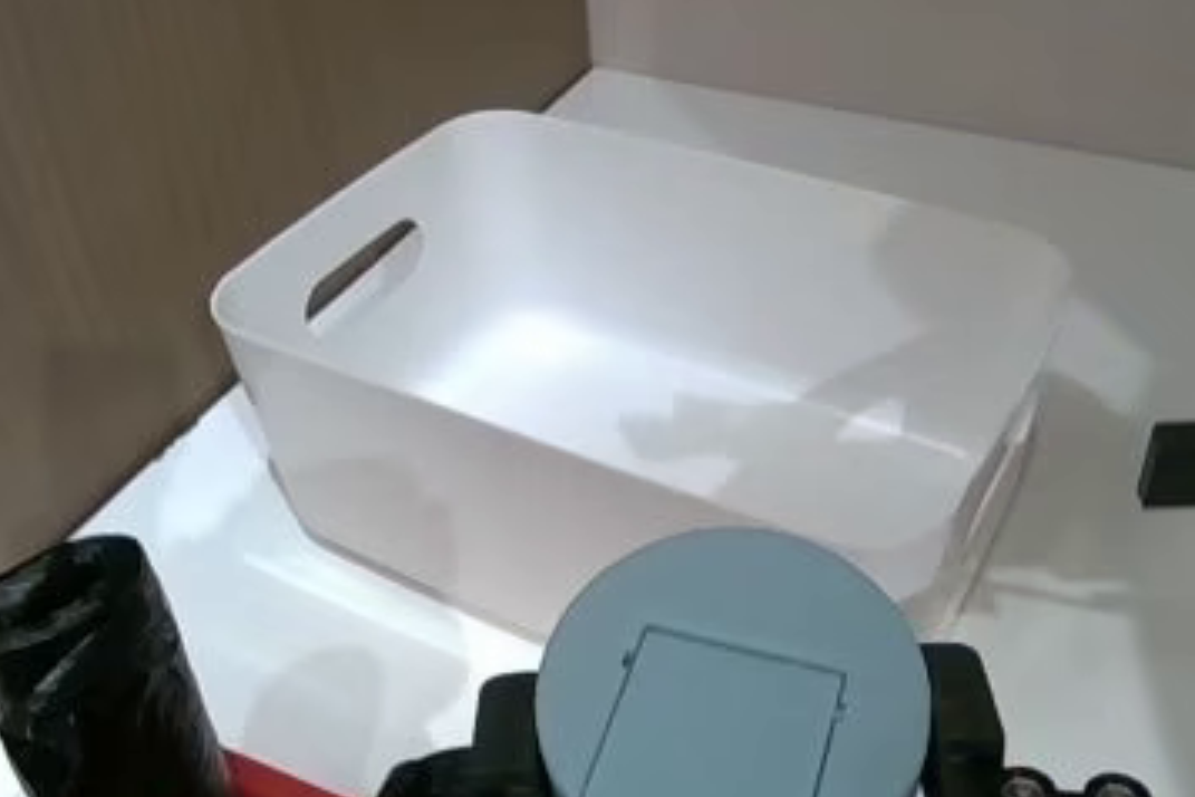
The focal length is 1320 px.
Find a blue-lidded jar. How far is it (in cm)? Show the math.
Location: (734, 698)
Endpoints: (556, 796), (927, 709)
Apparent size = sqrt((927 - 556)**2 + (796 - 709)**2) = 381 px
Physical size ~ 4.8 cm
Depth = focal length * physical size / apparent size = 1320 * 4.8 / 381 = 16.6 cm
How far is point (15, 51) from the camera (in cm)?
49.3
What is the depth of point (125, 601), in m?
0.319
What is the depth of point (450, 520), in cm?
48.5
